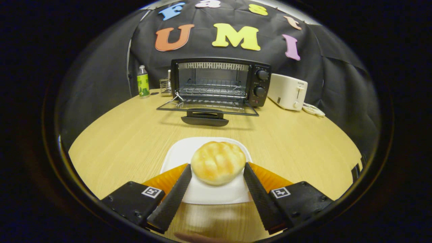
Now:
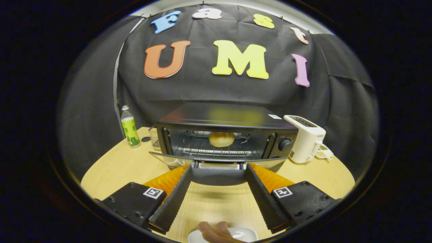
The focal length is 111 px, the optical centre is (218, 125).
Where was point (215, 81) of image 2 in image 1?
[215, 51]
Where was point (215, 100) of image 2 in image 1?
hidden
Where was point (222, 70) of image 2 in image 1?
[220, 43]
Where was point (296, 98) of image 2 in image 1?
[288, 68]
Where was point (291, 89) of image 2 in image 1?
[281, 59]
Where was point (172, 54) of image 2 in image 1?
[179, 33]
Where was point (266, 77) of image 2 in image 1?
[258, 49]
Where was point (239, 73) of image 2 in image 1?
[235, 45]
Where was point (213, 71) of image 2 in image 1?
[213, 44]
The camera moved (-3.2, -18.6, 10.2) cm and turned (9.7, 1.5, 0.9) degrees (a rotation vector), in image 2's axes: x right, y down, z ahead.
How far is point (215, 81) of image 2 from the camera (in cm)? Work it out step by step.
Same point in image 1: (215, 51)
Lens distortion: too large to triangulate
Estimated depth ≈ 56.2 cm
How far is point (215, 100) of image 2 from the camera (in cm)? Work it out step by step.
Same point in image 1: hidden, so can't triangulate
Estimated depth ≈ 58.1 cm
